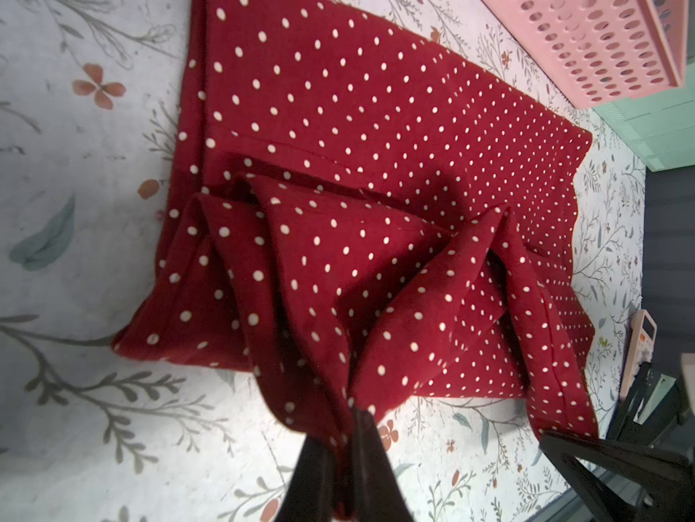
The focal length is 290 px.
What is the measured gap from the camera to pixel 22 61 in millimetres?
91

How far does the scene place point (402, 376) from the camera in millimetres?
134

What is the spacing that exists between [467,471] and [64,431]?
252 mm

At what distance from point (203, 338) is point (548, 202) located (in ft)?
1.036

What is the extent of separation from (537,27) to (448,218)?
7.46 inches

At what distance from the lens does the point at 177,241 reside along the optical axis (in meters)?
0.109

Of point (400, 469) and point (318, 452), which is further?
point (400, 469)

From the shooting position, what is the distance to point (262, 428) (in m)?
0.139

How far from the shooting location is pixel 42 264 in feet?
0.310

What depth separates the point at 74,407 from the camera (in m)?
0.100

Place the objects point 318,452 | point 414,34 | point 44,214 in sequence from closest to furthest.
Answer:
point 318,452 → point 44,214 → point 414,34

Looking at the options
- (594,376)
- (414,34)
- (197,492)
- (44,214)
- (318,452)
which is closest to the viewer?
(318,452)

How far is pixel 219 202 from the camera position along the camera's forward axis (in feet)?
0.358

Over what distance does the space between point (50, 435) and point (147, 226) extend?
73mm

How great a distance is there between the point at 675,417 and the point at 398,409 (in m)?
0.468

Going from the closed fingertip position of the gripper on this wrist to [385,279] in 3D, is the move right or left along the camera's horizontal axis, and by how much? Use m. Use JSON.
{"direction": "right", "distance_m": 0.023}

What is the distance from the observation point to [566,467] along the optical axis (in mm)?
239

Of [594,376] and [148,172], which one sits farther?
[594,376]

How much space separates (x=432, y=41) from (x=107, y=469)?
0.263 meters

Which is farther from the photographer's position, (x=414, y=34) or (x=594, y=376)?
(x=594, y=376)

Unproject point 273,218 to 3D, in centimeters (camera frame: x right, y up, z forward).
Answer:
(-2.8, 1.5, 10.9)

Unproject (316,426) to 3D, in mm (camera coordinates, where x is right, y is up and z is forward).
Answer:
(-9, -45, 85)

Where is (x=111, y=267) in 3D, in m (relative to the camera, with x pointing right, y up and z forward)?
(-0.087, -0.002, 0.105)

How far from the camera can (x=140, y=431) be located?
11.1 centimetres

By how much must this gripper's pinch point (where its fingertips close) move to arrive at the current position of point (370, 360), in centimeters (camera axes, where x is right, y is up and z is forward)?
(1.3, 0.8, 3.8)

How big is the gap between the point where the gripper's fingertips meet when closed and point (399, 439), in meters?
0.116

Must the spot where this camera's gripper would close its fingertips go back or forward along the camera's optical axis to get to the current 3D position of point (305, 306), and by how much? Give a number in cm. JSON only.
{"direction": "forward", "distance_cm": 1.9}
